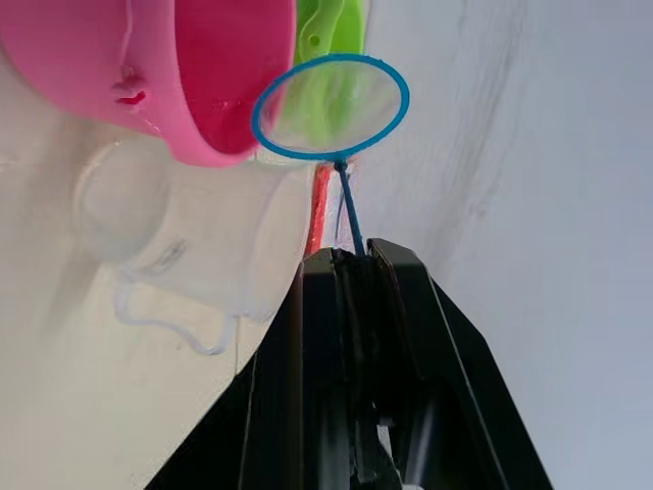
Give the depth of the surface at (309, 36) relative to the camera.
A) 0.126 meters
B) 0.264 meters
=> B
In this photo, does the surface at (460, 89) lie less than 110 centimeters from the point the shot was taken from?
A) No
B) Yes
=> B
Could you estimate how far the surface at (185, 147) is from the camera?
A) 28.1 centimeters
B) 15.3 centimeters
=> B
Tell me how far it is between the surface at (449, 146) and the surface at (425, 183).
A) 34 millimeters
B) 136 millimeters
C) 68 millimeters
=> C
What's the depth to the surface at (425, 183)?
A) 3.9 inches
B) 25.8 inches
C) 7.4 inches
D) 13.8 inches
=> B
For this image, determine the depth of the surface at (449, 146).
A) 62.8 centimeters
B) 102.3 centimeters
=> A
